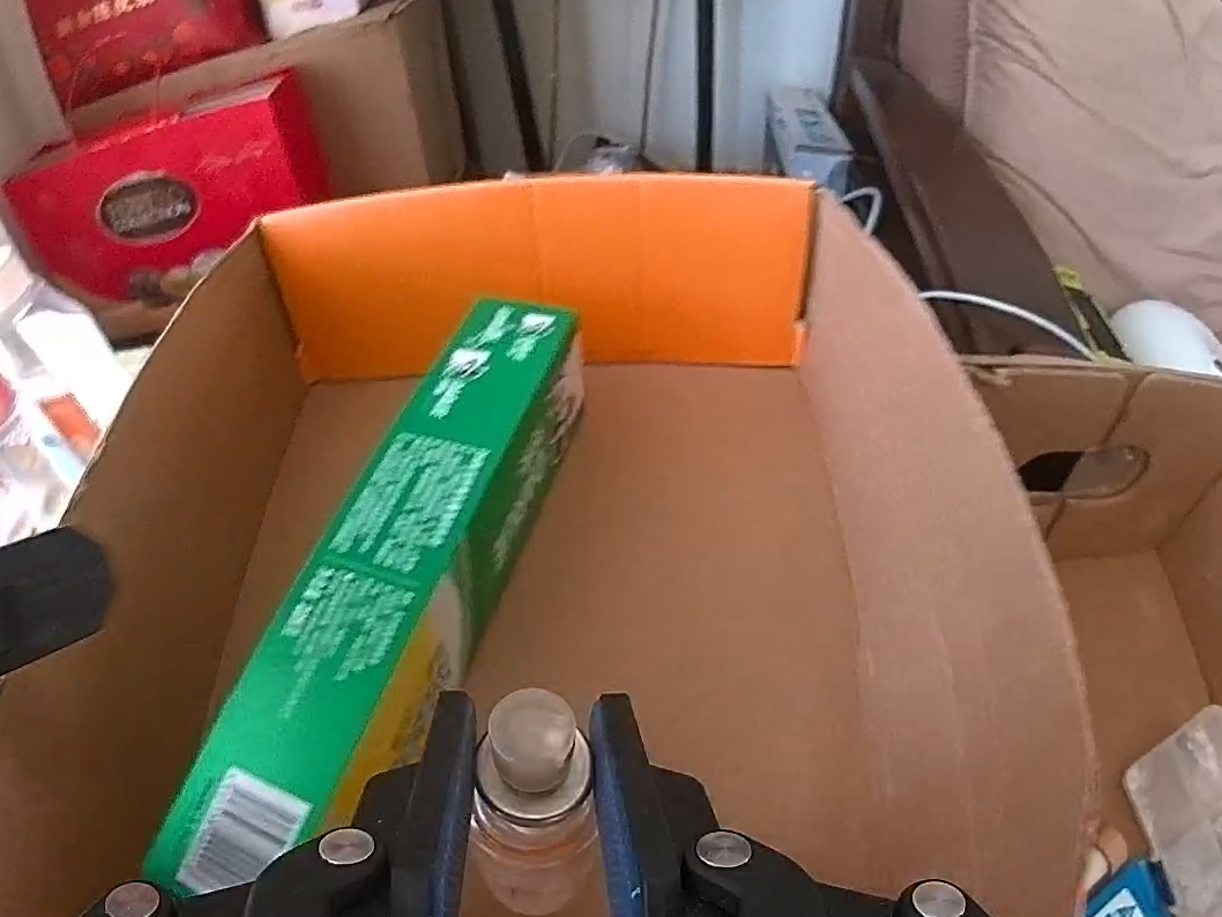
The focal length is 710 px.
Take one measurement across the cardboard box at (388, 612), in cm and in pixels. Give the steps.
True span ≈ 6.0 cm
Edge pixels: (305, 565), (470, 659)
Span in the image = √((470 − 305)² + (659 − 565)²) = 190 px
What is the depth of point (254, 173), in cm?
55.1
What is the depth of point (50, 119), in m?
0.539
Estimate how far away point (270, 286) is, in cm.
29.2
